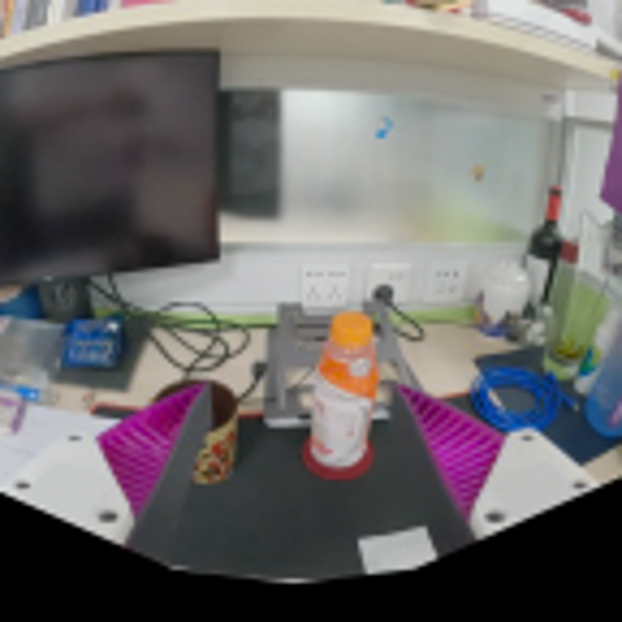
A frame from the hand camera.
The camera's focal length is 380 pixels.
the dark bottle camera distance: 610 mm
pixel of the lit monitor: not found
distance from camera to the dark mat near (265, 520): 357 mm
